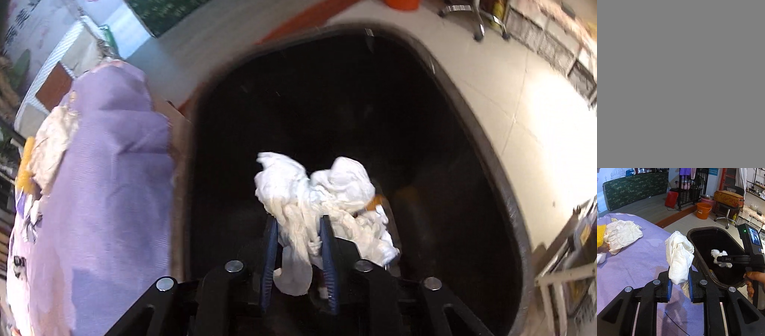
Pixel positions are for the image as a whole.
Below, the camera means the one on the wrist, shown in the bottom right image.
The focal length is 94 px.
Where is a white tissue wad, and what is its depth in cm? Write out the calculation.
Position in the image: (679, 256)
Edge pixels: (668, 265), (691, 263)
Span in the image = sqrt((691 - 668)^2 + (265 - 263)^2) = 23 px
Real span: about 2.5 cm
Depth = focal length * real span / span in the image = 94 * 2.5 / 23 = 10.2 cm
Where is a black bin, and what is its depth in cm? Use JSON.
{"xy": [712, 244], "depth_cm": 47.7}
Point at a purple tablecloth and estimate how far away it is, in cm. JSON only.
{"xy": [631, 273], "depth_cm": 18.9}
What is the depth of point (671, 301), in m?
0.156
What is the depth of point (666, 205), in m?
1.802
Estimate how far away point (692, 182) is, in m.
1.556
